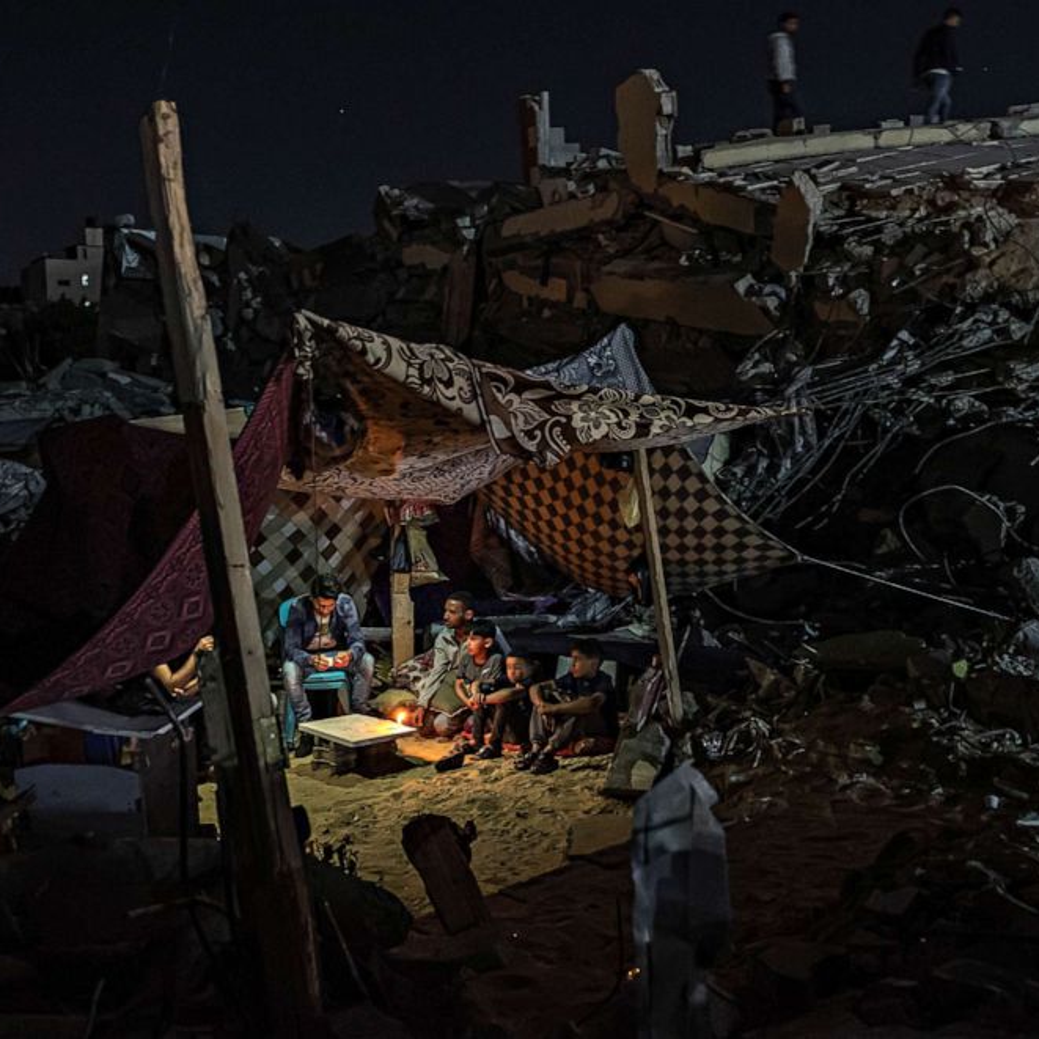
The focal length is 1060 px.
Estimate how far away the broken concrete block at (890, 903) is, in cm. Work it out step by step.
Edges: (867, 903), (919, 890)
Physical size ≈ 19.9 cm
Apparent size = √((919 − 867)² + (903 − 890)²) = 54 px
Distance = focal length × physical size ÷ apparent size = 1060 × 19.9 ÷ 54 = 390.6 cm
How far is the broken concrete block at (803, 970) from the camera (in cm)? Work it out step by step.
Edges: (753, 969), (853, 969)
Physical size ≈ 33.2 cm
Apparent size = 853 − 753 = 100 px
Distance = focal length × physical size ÷ apparent size = 1060 × 33.2 ÷ 100 = 351.9 cm
